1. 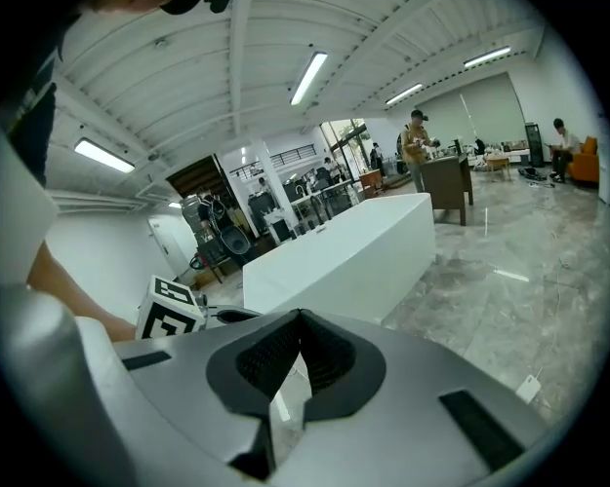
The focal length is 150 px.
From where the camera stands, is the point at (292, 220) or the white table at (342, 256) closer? The white table at (342, 256).
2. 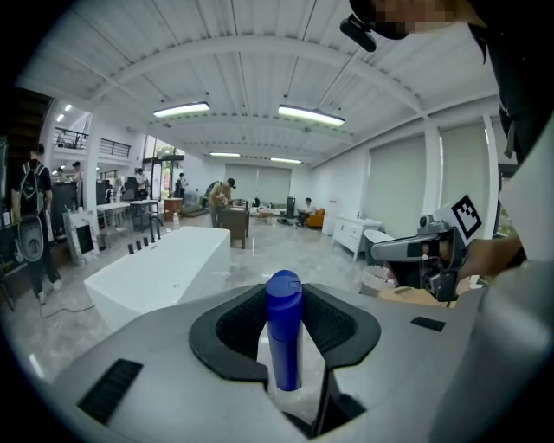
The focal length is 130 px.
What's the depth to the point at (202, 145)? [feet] 13.8 feet.
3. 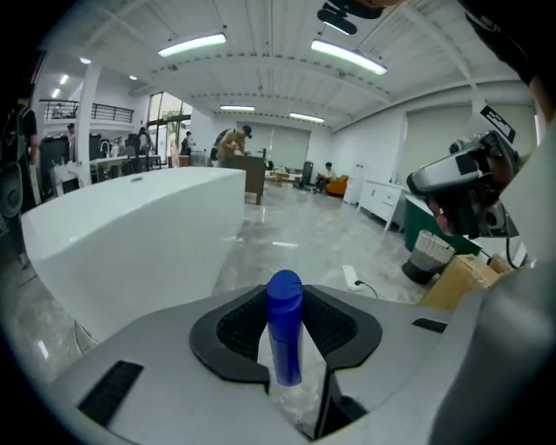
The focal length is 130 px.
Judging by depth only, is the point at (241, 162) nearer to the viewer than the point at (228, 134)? Yes.
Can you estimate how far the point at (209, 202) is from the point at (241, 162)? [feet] 5.1 feet.
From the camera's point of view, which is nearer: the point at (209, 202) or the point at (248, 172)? The point at (209, 202).
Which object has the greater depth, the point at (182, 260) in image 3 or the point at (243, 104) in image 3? The point at (243, 104) in image 3.
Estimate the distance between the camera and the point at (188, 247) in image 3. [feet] 1.3 feet.
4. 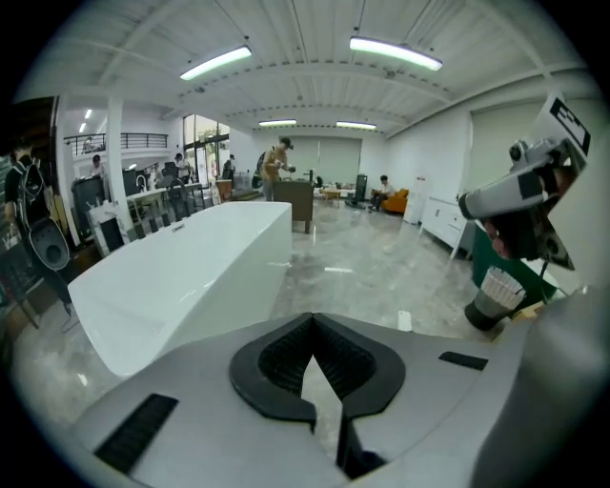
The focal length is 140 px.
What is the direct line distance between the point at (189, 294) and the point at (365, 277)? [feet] 4.3 feet.
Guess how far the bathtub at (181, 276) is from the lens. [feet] 1.1 feet.
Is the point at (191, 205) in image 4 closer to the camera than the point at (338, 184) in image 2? Yes.
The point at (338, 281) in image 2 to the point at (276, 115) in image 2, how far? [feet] 11.4 feet.
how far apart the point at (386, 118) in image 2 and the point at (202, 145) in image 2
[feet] 18.9 feet.
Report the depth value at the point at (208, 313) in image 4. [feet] 1.0 feet.
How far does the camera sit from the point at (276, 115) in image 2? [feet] 8.2 feet.
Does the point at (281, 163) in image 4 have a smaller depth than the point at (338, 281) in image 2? No.
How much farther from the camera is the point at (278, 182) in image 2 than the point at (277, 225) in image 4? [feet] 14.2 feet.
